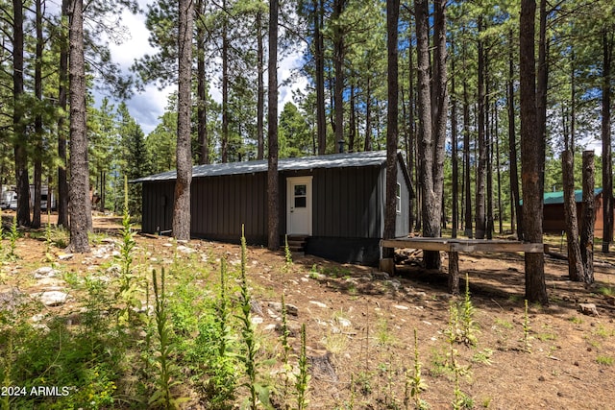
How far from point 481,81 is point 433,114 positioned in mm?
8416

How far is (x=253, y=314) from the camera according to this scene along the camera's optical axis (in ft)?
12.8

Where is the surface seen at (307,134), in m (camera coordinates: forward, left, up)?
(27.00, 0.04, 6.27)

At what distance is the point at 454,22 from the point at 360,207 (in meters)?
10.3

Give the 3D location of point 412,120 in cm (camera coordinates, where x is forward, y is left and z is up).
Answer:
(2083, -726, 583)

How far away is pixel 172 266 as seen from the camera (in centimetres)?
590

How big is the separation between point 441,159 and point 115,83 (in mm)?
10411

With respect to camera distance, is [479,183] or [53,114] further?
[479,183]

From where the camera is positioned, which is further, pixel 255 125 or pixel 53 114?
pixel 255 125

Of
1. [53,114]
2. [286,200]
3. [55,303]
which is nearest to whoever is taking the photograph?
[55,303]

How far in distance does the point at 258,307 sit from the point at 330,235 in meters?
6.10

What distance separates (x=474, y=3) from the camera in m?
11.9

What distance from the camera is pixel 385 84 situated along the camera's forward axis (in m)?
19.6

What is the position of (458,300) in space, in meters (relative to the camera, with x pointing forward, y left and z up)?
(6.31, -3.16, -1.99)

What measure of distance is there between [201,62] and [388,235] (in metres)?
13.6

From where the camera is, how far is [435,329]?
15.5ft

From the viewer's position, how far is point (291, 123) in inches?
1152

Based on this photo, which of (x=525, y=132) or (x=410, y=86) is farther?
(x=410, y=86)

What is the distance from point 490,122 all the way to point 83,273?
86.6 ft

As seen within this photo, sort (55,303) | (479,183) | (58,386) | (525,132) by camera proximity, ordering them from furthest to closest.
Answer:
(479,183)
(525,132)
(55,303)
(58,386)

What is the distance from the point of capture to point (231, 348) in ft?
7.86

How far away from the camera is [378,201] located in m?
9.65

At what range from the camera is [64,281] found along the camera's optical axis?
4352 mm
